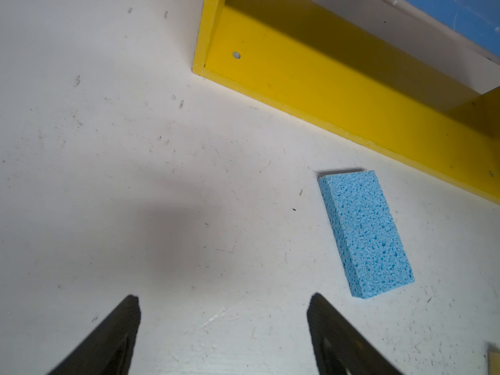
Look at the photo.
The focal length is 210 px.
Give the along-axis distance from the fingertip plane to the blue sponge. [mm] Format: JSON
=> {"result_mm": 113}
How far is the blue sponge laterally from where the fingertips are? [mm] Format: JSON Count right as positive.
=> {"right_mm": 156}
